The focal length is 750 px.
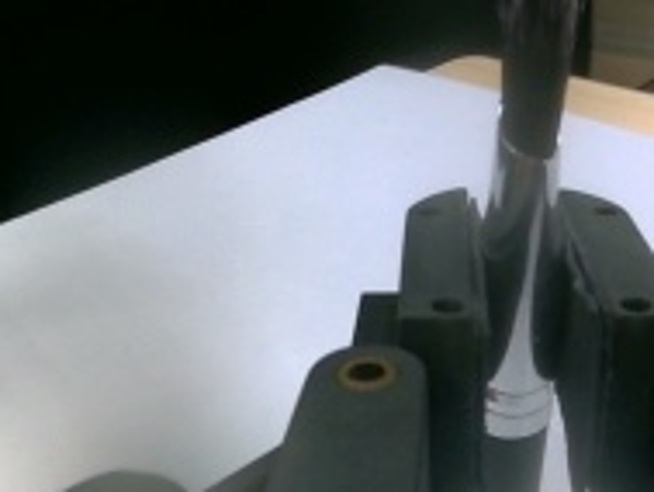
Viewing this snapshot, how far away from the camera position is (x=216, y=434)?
1.081ft

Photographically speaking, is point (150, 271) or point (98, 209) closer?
point (150, 271)

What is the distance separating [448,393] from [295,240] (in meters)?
0.379

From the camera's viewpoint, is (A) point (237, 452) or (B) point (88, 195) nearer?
(A) point (237, 452)

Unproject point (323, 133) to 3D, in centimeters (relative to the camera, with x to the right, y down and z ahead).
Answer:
(-0.1, -8.6, 57.8)

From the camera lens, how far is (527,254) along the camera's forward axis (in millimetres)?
79

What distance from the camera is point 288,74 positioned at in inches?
39.35

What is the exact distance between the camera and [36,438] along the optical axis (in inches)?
14.02

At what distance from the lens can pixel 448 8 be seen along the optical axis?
1.121 m

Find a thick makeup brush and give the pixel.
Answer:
(527, 140)

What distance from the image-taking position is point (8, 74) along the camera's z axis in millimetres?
831

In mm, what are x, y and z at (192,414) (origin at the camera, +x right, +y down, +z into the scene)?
(-57, 73, 343)

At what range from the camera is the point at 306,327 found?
376mm

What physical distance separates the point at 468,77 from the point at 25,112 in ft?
1.571

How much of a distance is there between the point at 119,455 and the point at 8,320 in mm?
153

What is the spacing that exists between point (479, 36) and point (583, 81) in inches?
23.81

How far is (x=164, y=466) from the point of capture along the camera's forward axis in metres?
0.321

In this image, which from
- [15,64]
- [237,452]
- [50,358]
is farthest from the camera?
[15,64]
